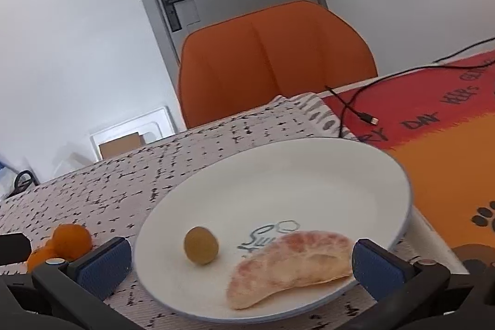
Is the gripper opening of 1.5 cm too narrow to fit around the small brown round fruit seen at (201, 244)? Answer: Yes.
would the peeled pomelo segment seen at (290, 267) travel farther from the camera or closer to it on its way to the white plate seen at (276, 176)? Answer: Farther.
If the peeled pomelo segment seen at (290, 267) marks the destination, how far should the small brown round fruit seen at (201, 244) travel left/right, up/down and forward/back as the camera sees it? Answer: 6.0 cm right, 0.3 cm down, 4.5 cm back.
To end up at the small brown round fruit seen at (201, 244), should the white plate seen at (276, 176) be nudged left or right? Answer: Left.
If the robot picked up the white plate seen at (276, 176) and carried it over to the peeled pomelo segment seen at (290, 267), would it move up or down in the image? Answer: Down.
